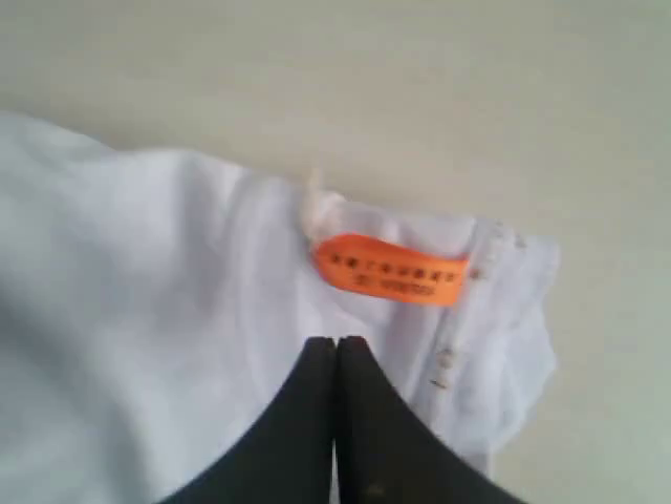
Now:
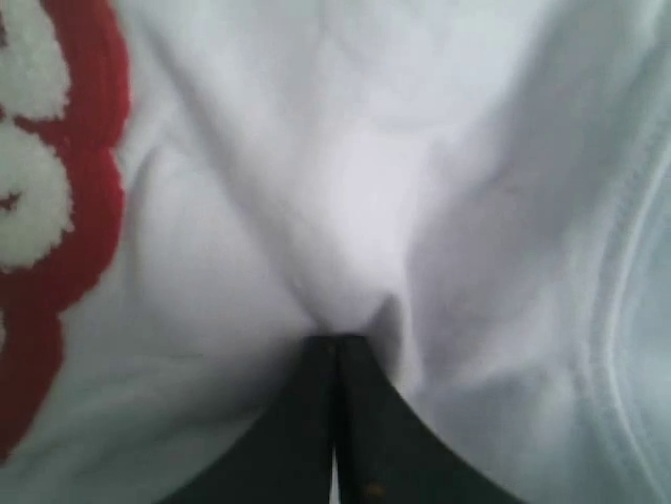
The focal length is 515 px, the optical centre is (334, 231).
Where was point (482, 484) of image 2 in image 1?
on the gripper
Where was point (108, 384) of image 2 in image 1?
out of view
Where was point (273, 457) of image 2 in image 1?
on the gripper
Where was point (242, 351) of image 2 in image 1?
out of view
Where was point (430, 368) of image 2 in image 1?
out of view
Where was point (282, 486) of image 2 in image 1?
on the gripper
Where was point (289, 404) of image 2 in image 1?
on the gripper
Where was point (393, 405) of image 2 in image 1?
on the gripper
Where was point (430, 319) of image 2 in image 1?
out of view
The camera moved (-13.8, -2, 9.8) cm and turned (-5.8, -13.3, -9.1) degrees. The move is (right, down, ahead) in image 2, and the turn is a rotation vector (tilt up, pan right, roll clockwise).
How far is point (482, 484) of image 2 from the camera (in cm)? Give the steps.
In image 1: it moves with the camera, so can't triangulate
Depth: about 6.5 cm
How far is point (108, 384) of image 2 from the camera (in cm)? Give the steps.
In image 1: out of view, so can't triangulate
Depth: about 11.2 cm
